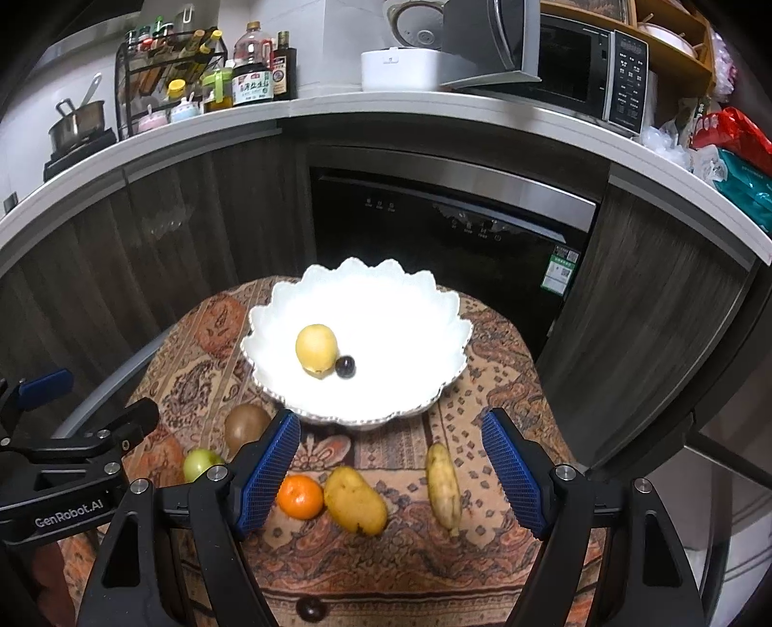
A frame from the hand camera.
Do you know how wide the lemon at 314,345 is? around 5.3 centimetres
What's the spatial distance between the patterned cloth at 414,573 and the small dark round fruit at 344,366? around 24.9 centimetres
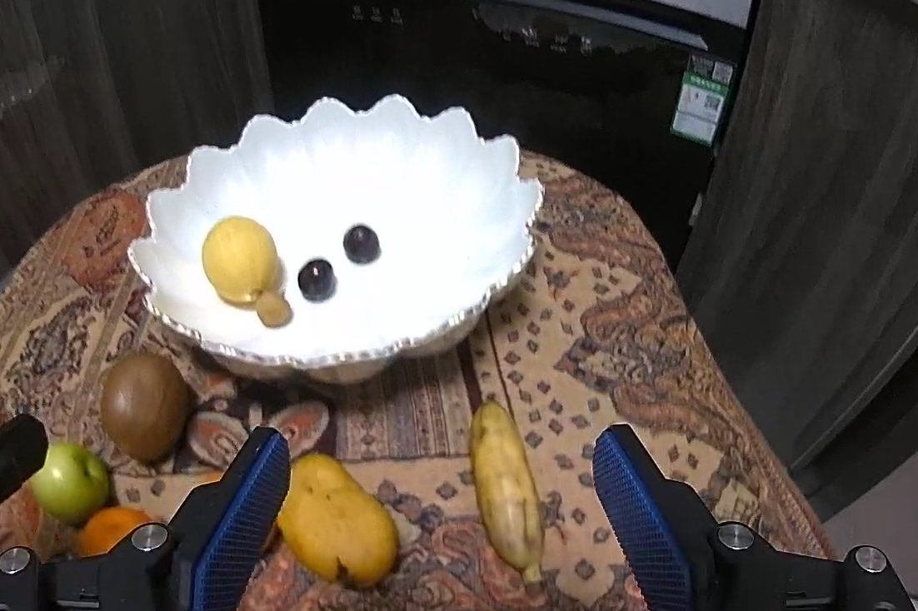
Do you know how wide the banana at 505,486 is? around 2.9 centimetres
What's the spatial distance between the lemon at 241,265 and the white scalloped bowl at 444,201? around 16.8 centimetres
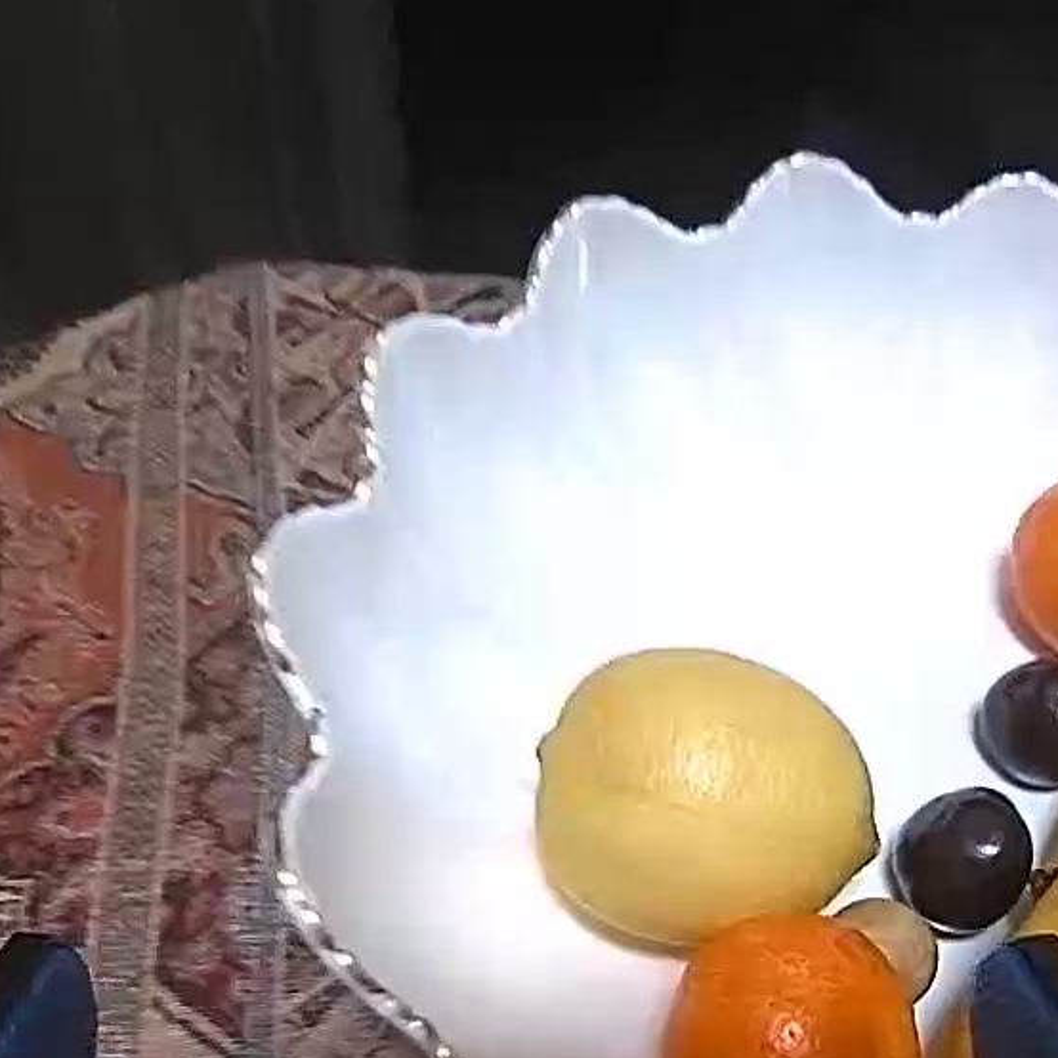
What's the spatial distance between the lemon at 699,795 and the scalloped white bowl at 774,434? around 12.5 centimetres
